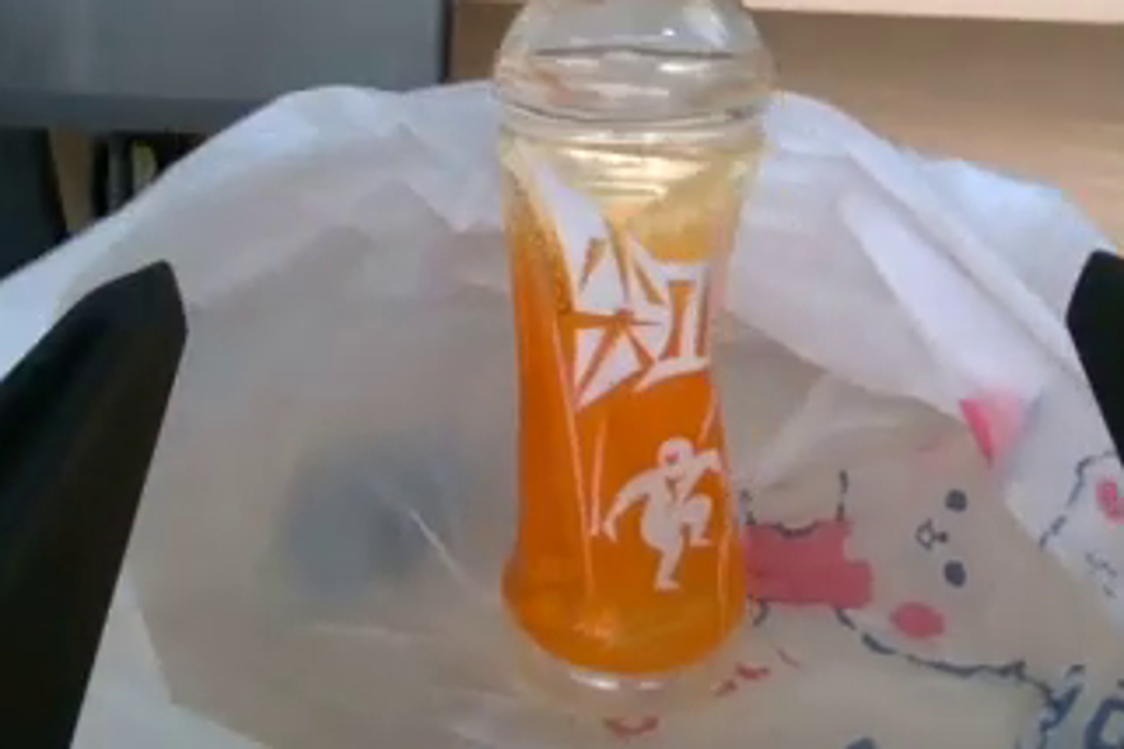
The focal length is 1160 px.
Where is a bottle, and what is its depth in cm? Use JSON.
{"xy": [632, 64], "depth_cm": 26.6}
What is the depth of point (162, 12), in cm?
55.6
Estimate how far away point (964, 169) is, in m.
0.358
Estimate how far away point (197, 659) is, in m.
0.313
